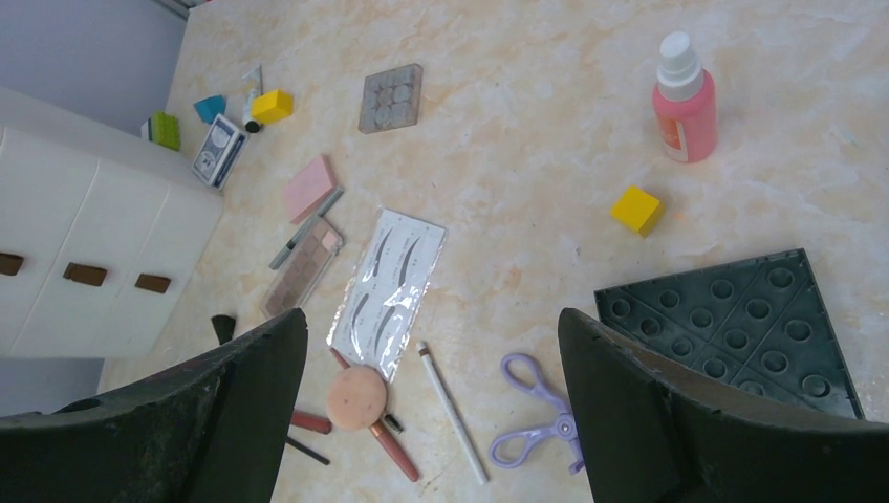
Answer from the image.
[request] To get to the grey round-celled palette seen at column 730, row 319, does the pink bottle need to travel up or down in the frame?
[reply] Down
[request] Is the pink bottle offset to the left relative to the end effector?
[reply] No
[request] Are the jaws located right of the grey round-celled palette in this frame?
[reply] No
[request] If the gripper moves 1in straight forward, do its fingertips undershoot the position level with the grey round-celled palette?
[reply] Yes
